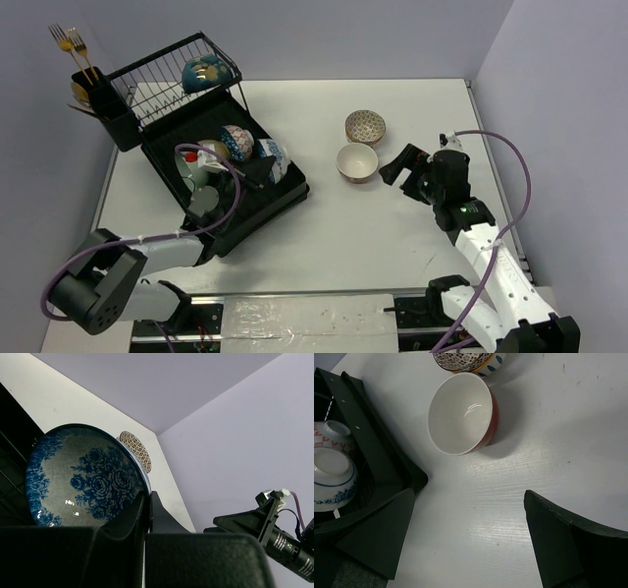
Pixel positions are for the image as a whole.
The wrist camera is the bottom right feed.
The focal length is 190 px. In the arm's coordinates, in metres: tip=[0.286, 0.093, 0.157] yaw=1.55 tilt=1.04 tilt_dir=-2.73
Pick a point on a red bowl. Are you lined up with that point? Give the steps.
Red bowl: at (461, 414)
Where the gripper would land, going straight down: (533, 484)
Gap right in the picture ≈ -0.120 m
Gap up in the picture ≈ 0.118 m
Picture right, in the arm's axes = (cos(yaw), sin(yaw)) = (cos(1.55), sin(1.55)) = (0.021, 1.000)
Picture up, in the arm's axes = (-sin(yaw), cos(yaw)) = (-1.000, 0.021)
Move = gap right · picture right + gap up · picture up = -0.120 · (0.021, 1.000) + 0.118 · (-1.000, 0.021) = (-0.121, -0.118) m
Target = tip + move = (0.286, 0.093) + (-0.121, -0.118) = (0.165, -0.025) m
Length of the move = √((-0.121)² + (-0.118)²) = 0.169 m
Lined up (within 0.02 m)? 0.169 ≥ 0.02, so no
